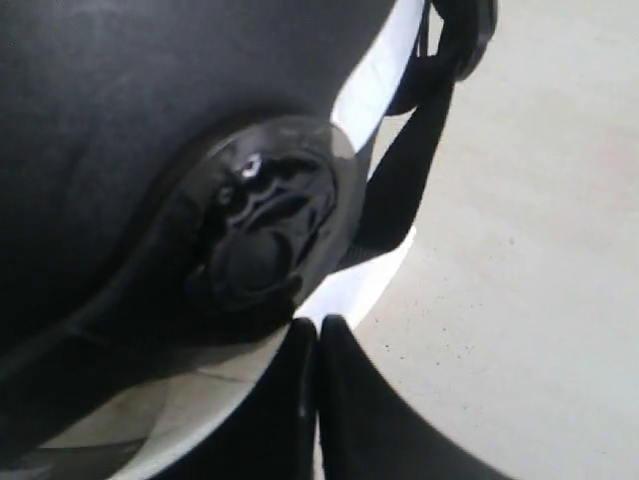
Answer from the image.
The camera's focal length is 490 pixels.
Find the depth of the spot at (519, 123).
~0.405 m
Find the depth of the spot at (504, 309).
~0.362 m
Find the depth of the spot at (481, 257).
~0.378 m
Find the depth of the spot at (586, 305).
~0.351 m
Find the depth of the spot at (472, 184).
~0.398 m
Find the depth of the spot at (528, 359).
~0.348 m
